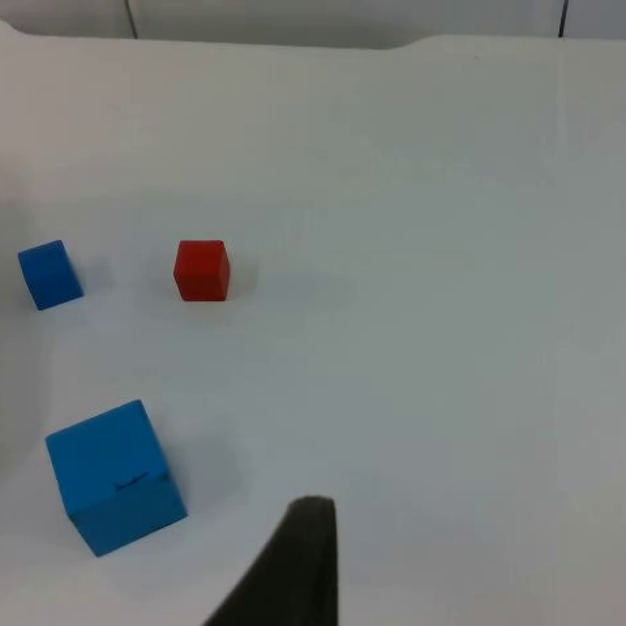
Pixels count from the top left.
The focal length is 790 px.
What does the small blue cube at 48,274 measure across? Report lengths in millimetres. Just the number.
31

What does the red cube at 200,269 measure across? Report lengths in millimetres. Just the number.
36

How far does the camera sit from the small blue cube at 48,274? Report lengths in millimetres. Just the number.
506

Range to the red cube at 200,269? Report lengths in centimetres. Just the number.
50.3

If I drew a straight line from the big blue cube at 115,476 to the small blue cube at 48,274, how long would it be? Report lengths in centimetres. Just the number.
18.0

